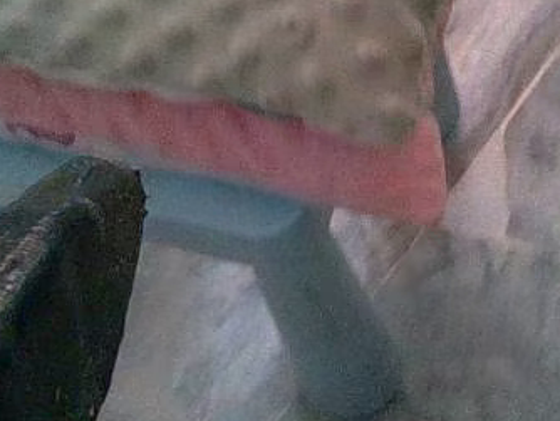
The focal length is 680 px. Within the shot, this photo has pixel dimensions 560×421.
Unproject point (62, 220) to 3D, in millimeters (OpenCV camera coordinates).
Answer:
(-24, 1, 77)

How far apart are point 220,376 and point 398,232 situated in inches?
7.79

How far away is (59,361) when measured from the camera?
0.075 meters

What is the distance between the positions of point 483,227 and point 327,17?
1.442ft

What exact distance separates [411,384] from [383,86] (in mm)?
406

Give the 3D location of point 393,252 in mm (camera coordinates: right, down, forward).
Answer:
(102, 36, 610)

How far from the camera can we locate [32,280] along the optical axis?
6.9cm

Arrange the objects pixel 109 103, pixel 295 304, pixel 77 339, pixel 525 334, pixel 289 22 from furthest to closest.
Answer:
1. pixel 525 334
2. pixel 295 304
3. pixel 109 103
4. pixel 289 22
5. pixel 77 339

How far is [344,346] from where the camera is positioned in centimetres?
46.4

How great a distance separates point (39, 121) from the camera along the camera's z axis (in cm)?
27.6

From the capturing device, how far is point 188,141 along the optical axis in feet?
0.801

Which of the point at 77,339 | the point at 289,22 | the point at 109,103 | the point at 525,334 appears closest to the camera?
the point at 77,339

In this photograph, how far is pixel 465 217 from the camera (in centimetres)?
60.9

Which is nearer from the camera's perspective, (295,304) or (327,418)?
(295,304)

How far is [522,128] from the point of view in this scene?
63.5cm

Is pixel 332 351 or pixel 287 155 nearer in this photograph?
pixel 287 155

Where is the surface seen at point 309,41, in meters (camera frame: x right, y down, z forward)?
(0.009, -0.052, 0.203)

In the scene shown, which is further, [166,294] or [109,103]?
[166,294]

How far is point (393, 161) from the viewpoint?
23.2 centimetres

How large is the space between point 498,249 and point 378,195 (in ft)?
1.265

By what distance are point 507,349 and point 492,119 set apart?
0.222 metres

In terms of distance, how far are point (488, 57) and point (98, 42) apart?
0.542 m

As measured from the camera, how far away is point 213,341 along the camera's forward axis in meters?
0.613
